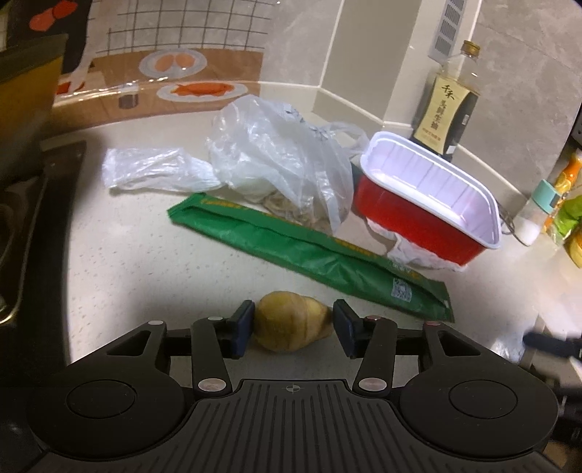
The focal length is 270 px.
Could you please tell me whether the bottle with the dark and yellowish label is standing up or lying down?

Standing up, tilted in view

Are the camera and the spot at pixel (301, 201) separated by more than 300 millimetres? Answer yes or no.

no

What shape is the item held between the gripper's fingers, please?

Roundish, like a slightly flattened ball

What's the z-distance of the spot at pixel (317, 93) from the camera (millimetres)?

approximately 520 millimetres

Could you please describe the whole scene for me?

A black gripper is holding a round, orange-brown item over a pale kitchen counter. Behind it lie crumpled clear plastic, a flat green wrapper and a red and white container, with a dark-labelled bottle and other bottles towards the right. A tiled wall runs along the back, and a dark sink or hob edge is on the left.

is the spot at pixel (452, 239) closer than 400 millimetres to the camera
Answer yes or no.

yes

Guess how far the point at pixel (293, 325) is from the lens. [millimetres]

approximately 132 millimetres

